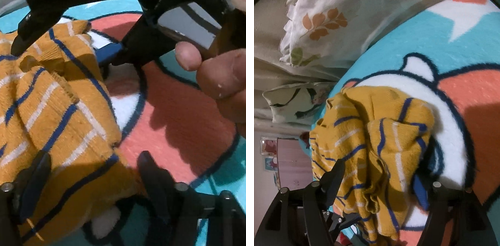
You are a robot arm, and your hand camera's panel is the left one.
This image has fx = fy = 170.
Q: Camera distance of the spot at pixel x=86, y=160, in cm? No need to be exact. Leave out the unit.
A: 11
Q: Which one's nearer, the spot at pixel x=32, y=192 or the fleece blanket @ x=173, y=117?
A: spot at pixel x=32, y=192
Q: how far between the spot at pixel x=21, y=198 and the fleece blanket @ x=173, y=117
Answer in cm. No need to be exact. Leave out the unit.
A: 14
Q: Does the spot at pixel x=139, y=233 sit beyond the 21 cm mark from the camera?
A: no
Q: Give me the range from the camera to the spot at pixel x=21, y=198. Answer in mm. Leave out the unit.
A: 63
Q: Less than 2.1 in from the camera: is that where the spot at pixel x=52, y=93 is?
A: no
